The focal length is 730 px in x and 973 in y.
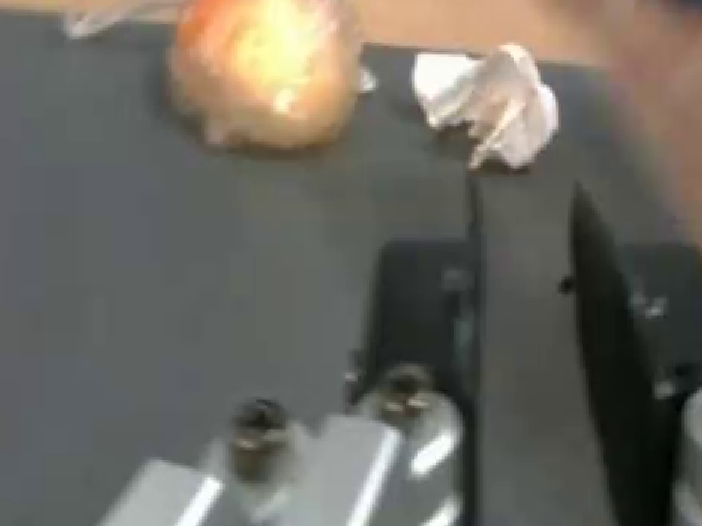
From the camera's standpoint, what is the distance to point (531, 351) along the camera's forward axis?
278mm

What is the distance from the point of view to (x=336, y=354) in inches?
10.28

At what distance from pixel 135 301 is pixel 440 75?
0.688ft

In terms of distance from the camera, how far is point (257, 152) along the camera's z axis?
0.361m

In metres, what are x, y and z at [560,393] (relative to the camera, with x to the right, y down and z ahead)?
(0.078, 0.037, 0.263)

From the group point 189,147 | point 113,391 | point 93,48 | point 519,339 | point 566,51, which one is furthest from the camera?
point 566,51

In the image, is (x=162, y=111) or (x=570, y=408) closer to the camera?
(x=570, y=408)

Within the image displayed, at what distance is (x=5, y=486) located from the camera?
0.204 m

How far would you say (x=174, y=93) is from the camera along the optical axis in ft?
1.222

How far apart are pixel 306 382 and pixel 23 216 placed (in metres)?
0.123

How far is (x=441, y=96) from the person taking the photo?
1.306 ft

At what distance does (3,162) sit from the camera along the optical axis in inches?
12.46

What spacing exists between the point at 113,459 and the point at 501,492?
0.113 m

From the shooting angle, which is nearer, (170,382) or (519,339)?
(170,382)

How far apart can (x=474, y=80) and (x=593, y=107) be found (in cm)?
16.1

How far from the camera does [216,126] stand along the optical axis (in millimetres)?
351

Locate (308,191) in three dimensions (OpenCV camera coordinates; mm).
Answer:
(-18, -25, 342)

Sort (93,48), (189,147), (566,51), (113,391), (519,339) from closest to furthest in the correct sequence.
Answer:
(113,391) → (519,339) → (189,147) → (93,48) → (566,51)

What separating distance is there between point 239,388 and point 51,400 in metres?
0.053

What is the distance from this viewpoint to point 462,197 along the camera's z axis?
36.2cm

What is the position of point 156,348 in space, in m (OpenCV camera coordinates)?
(-0.062, 0.021, 0.250)

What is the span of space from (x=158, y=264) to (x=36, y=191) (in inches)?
2.39

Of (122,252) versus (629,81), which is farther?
(122,252)
